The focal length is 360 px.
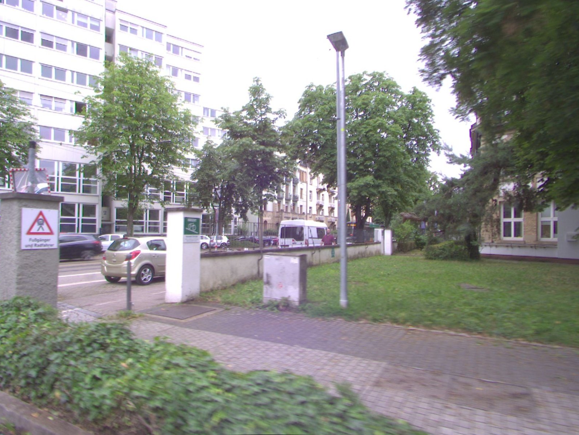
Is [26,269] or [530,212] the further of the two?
[530,212]

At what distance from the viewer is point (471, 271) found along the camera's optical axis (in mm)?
13102

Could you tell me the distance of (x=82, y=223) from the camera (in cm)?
3338

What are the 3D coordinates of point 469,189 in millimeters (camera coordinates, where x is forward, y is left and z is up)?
(16147, -7875, 1163)

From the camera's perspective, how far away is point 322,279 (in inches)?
396

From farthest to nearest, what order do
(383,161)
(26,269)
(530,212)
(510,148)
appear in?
1. (383,161)
2. (530,212)
3. (510,148)
4. (26,269)

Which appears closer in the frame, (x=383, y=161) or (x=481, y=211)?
(x=481, y=211)

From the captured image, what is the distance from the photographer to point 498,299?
7281mm

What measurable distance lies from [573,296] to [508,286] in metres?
1.85

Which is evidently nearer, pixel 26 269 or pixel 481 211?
pixel 26 269

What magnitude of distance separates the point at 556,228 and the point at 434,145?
1432 cm

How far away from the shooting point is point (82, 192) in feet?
110

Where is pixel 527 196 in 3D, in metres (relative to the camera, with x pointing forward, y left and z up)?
(17.75, -11.32, 0.96)

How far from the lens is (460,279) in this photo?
1100cm

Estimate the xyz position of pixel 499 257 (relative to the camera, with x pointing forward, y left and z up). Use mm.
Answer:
(20671, -11716, -2189)

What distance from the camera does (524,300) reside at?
23.4ft

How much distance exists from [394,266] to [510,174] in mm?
8404

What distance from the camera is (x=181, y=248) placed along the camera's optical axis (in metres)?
7.13

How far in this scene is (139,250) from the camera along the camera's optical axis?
418 inches

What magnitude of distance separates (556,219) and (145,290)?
21.6m

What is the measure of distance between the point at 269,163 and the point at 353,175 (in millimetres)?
16695

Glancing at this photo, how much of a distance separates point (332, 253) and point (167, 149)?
824 inches

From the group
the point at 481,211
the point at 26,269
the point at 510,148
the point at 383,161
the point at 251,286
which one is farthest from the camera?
the point at 383,161
